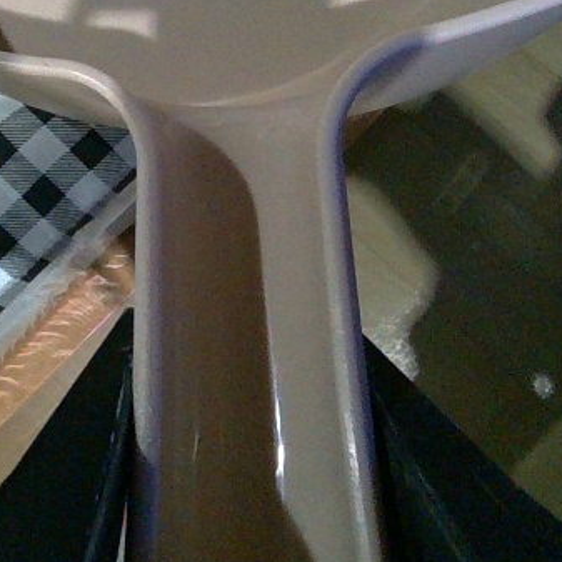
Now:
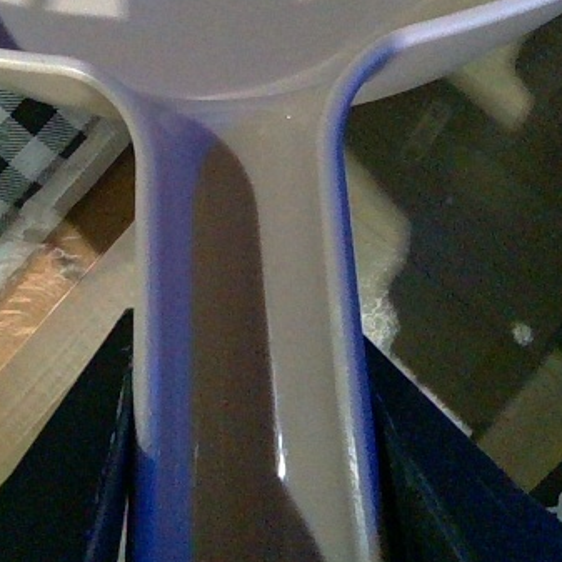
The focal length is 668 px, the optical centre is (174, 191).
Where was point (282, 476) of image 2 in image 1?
moved
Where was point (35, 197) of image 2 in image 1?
[86, 227]
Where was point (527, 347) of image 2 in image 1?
[547, 399]
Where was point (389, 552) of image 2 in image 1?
on the gripper
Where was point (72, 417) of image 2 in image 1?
on the gripper
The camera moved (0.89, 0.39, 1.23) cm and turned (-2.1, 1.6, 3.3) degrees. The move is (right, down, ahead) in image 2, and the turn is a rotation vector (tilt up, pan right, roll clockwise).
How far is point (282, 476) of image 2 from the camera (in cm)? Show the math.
In image 1: it moved, so can't triangulate
Depth ≈ 8.3 cm
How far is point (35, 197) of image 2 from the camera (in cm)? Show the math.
In image 1: (86, 227)
Lens distortion: small
Without the rotation = (86, 227) rotated by (2.1, -1.6, -3.3) degrees = (69, 208)
Shift in x = 69 − 35 = 34 px
Pixels from centre = 69 − 174 = -105 px
Depth = (focal length × move right − pixels from centre × move ahead) / shift = (668 × 0.89 − (-105) × 1.23) / 34 = (594.52 − (-129.15)) / 34 = 723.67 / 34 = 21.3 cm
